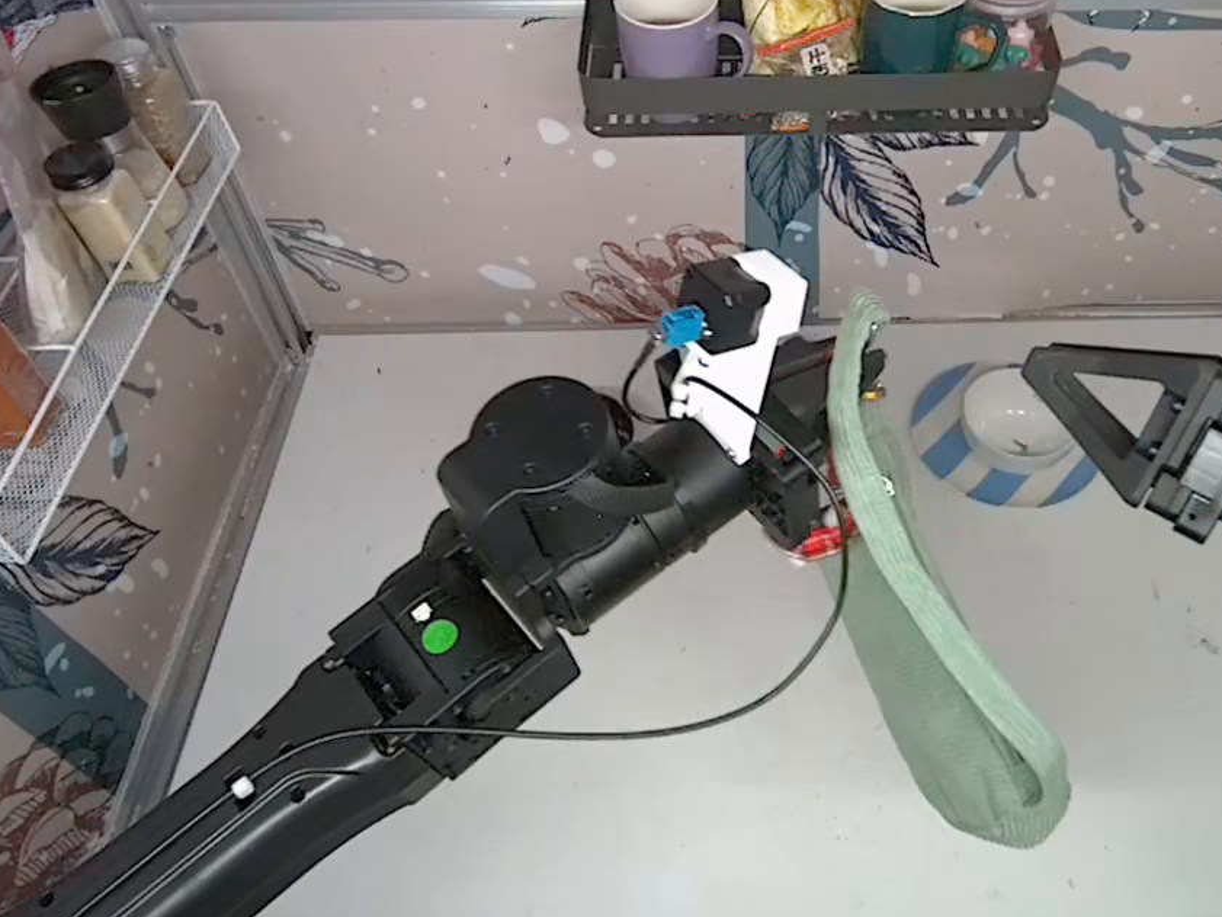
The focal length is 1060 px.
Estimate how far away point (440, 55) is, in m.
1.029
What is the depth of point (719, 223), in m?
1.196
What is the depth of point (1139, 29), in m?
1.025
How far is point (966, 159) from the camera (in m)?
1.148
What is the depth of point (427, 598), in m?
0.459
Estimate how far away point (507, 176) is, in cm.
113.9
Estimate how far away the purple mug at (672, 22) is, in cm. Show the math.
Opposite edges: (616, 22), (728, 22)
Physical size ≈ 8.8 cm
Size in the image = 728 − 616 = 112 px
Distance = focal length × physical size ÷ size in the image = 1060 × 8.8 ÷ 112 = 83.3 cm
